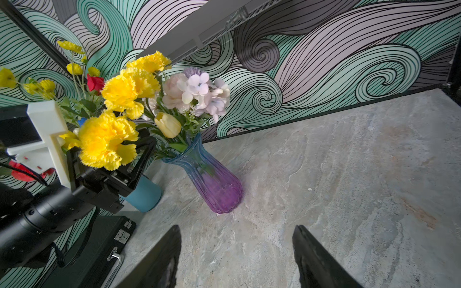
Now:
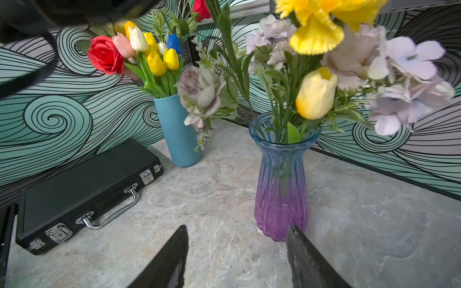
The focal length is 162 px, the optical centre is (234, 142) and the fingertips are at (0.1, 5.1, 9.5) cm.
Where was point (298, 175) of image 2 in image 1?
[213, 162]
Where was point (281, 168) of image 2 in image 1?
[199, 166]
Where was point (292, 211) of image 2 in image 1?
[231, 186]
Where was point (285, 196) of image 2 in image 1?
[221, 180]
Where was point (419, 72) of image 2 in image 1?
[203, 91]
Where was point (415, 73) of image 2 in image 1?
[201, 92]
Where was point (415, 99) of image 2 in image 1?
[212, 102]
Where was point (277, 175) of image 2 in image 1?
[197, 172]
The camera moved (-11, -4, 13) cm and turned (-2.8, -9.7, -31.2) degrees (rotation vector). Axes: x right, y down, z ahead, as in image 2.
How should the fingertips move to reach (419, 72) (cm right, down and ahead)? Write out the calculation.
Match in image 1: (203, 91)
Lens distortion: small
Without the rotation = (203, 91) rotated by (2.8, 9.7, 31.2) degrees = (262, 81)
Shift in x = 262 - 419 = -157 px
Pixels from centre = 262 - 234 = 28 px
Depth = (focal length * move right - pixels from centre * move ahead) / shift = (162 * (-11) - 28 * 13) / (-157) = (-1782 - 364) / (-157) = -2146 / (-157) = 13.7 cm
Right of the camera ≈ 15.8 cm
Down from the camera ≈ -5.5 cm
From the fingertips = (right, down, depth) - fingertips = (15.8, -5.5, 13.7) - (0.1, 5.1, 9.5) = (15.7, -10.6, 4.2) cm
Between the fingers? no
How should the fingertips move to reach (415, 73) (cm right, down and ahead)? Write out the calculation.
Match in image 1: (201, 92)
Lens distortion: small
Without the rotation = (201, 92) rotated by (2.8, 9.7, 31.2) degrees = (260, 81)
Shift in x = 260 - 415 = -155 px
Pixels from centre = 260 - 234 = 26 px
Depth = (focal length * move right - pixels from centre * move ahead) / shift = (162 * (-11) - 26 * 13) / (-155) = (-1782 - 338) / (-155) = -2120 / (-155) = 13.7 cm
Right of the camera ≈ 15.4 cm
Down from the camera ≈ -5.5 cm
From the fingertips = (right, down, depth) - fingertips = (15.4, -5.5, 13.7) - (0.1, 5.1, 9.5) = (15.3, -10.6, 4.2) cm
Between the fingers? no
